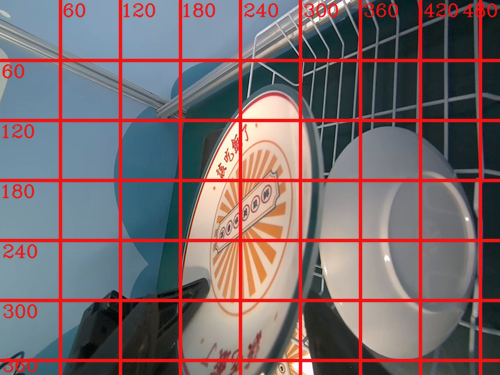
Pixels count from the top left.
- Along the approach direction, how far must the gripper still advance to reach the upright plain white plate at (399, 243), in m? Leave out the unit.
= 0.077
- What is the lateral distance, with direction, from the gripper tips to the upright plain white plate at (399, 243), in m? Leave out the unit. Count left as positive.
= -0.141
